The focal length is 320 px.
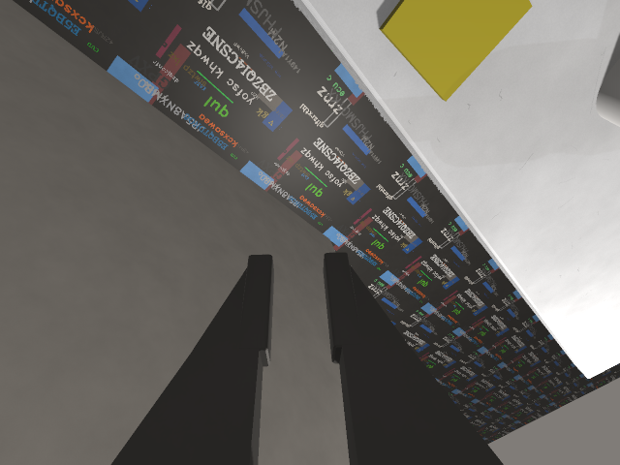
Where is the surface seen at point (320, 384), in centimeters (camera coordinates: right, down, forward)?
(1.8, 26.6, 56.1)

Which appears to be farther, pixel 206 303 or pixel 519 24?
pixel 206 303

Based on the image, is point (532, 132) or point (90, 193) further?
point (90, 193)

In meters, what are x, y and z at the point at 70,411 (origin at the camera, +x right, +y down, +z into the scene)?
(-0.203, 0.151, 0.271)

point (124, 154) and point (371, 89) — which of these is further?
point (124, 154)

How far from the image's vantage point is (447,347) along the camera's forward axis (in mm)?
1985

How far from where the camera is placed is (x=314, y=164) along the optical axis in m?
1.019

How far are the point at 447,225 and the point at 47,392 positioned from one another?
132.7 cm

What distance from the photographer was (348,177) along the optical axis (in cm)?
107.8

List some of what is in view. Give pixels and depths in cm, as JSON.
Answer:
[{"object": "tile", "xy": [449, 36], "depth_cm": 15.5}]

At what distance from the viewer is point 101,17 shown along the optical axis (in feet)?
2.274

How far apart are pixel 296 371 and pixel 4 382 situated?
37.6 centimetres

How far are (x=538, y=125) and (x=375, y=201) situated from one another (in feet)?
3.171

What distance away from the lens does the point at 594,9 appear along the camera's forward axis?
0.167 metres

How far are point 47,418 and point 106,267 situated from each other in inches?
6.91

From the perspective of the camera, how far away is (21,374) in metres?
0.263

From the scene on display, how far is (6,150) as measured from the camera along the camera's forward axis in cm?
39.6

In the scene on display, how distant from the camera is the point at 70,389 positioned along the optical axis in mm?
281
